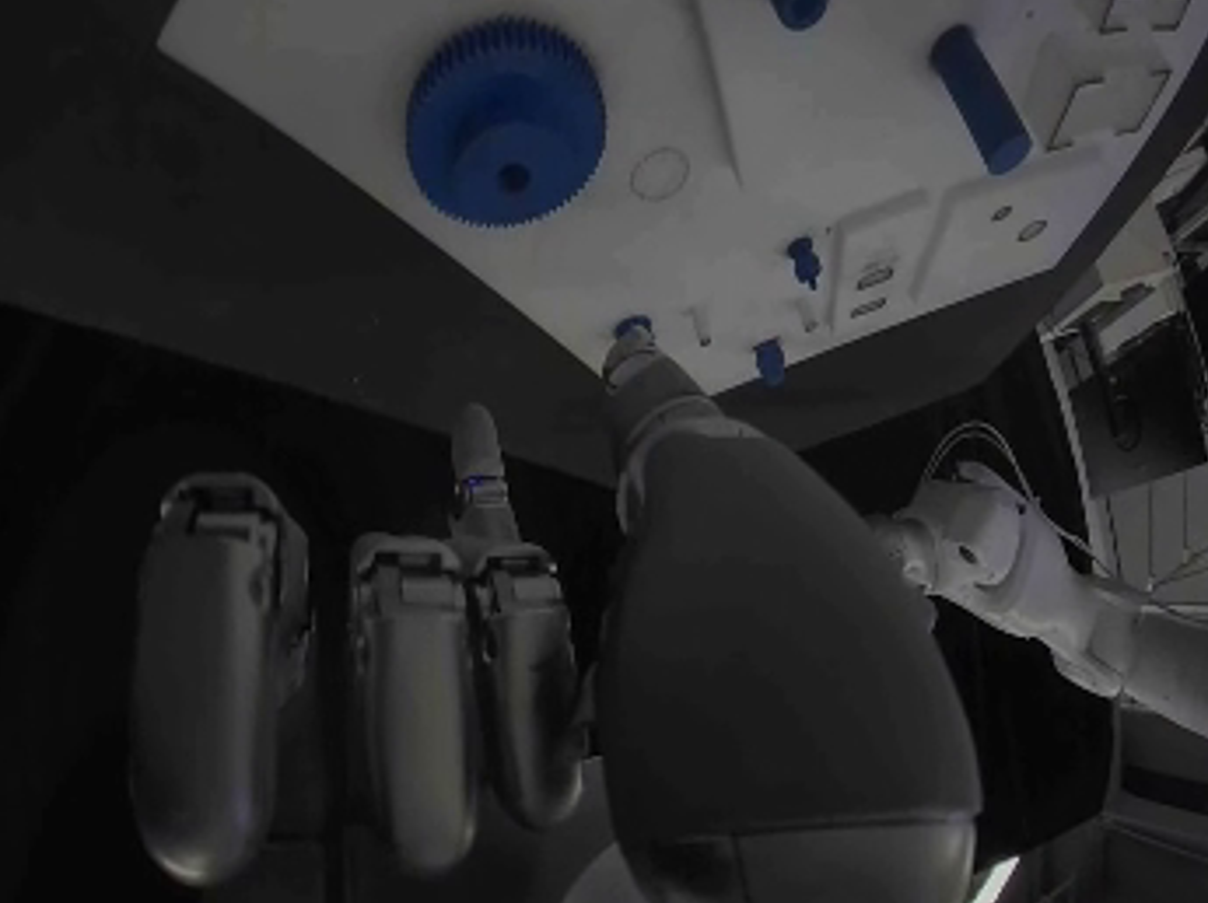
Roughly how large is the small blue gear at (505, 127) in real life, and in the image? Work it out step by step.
Actual span: about 5.1 cm
Opposite edges: (505, 19), (505, 225)
Span in the image = 225 - 19 = 206 px
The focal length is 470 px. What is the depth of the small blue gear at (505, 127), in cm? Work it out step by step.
Depth = focal length * actual span / span in the image = 470 * 5.1 / 206 = 11.6 cm
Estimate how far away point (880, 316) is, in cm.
30.4
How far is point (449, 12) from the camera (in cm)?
9.2
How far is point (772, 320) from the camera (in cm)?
29.0
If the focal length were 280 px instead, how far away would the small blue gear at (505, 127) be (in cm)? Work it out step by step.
Depth = focal length * actual span / span in the image = 280 * 5.1 / 206 = 6.9 cm
